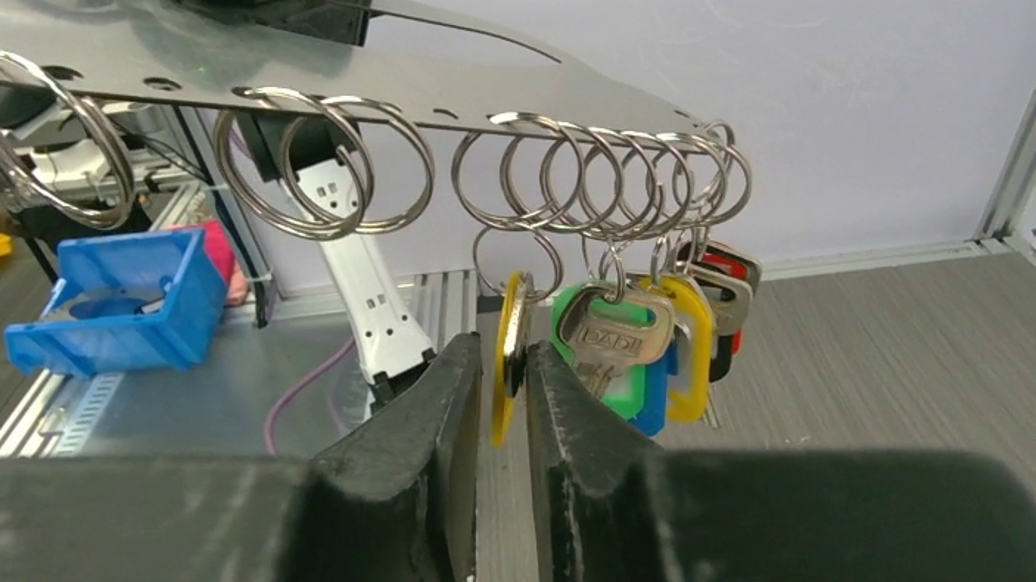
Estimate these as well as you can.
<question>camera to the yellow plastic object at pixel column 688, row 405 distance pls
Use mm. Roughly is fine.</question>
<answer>Approx. 183 millimetres.</answer>
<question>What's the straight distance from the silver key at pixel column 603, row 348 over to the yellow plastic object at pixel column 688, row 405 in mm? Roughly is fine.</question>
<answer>Approx. 33 millimetres.</answer>
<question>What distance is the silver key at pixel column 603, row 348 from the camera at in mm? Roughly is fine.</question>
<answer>Approx. 172 millimetres.</answer>
